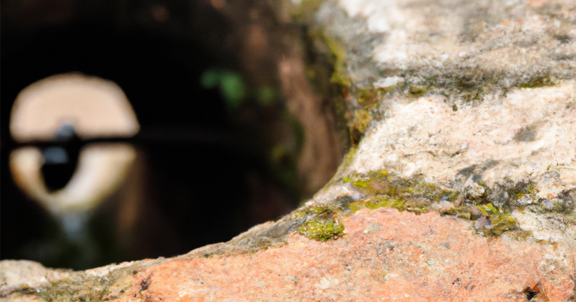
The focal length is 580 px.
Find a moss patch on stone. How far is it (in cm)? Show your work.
Position in the image: (322, 229)
Opposite edges: (298, 229), (343, 229)
Size in the image = 343 - 298 = 45 px
True size ≈ 2.6 cm
Distance = focal length * true size / size in the image = 580 * 2.6 / 45 = 33.5 cm
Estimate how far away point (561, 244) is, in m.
0.320
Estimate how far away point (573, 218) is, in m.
0.330
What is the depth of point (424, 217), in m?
0.334
